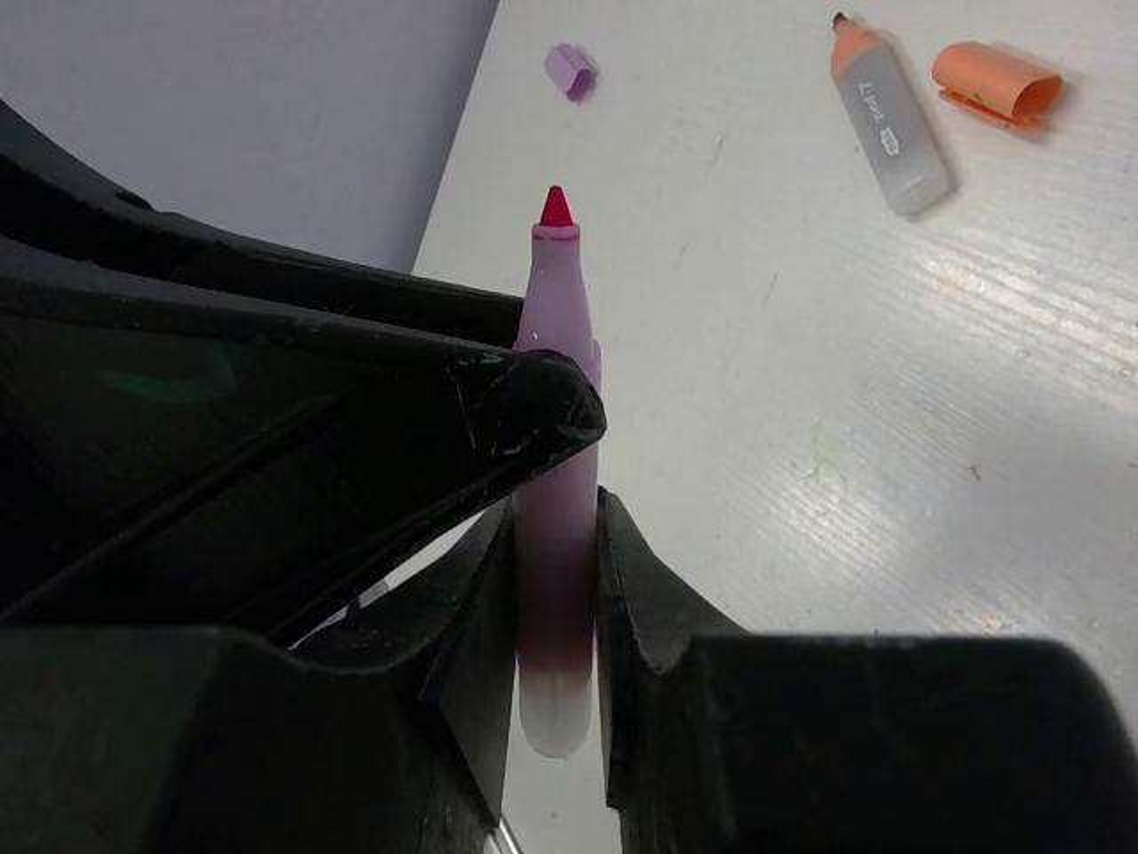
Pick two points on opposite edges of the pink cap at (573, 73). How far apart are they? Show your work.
Actual span ≈ 3.8 cm
Opposite edges: (550, 50), (589, 89)
Span in pixels = sqrt((589 - 550)^2 + (89 - 50)^2) = 55 px
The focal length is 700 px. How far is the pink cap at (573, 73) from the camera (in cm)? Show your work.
Distance from the camera = focal length * actual span / span in pixels = 700 * 3.8 / 55 = 48.4 cm
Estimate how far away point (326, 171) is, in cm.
58.6
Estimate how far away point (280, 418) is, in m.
0.09
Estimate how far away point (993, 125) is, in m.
0.26
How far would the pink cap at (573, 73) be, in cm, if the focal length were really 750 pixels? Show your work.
Distance from the camera = focal length * actual span / span in pixels = 750 * 3.8 / 55 = 51.8 cm
